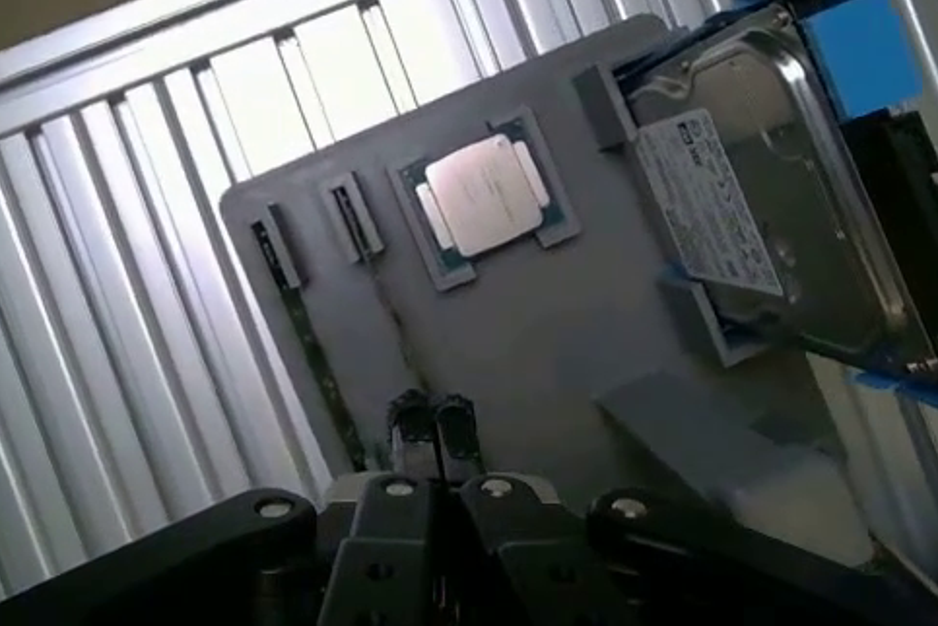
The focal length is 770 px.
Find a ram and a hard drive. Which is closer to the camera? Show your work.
Ram: at (305, 327), depth ≈ 32.6 cm
Hard drive: at (762, 205), depth ≈ 21.9 cm
Depths: 21.9 < 32.6
Closer: hard drive
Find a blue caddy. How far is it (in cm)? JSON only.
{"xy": [857, 26], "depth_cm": 17.3}
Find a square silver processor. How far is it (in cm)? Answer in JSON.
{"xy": [486, 205], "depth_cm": 31.2}
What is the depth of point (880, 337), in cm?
18.8
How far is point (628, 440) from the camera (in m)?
0.323
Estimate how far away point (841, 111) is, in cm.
17.4
